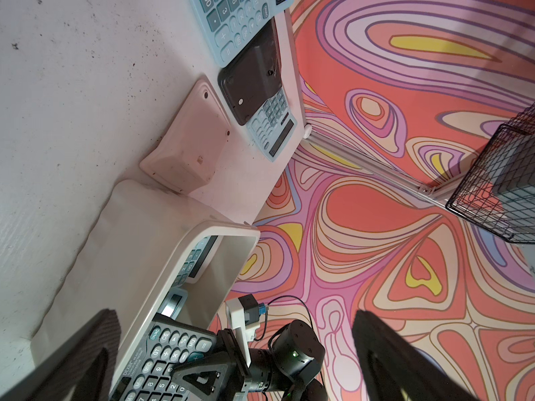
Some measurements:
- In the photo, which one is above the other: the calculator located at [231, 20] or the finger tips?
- the calculator located at [231, 20]
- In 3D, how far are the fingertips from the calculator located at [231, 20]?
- roughly 32.1 centimeters
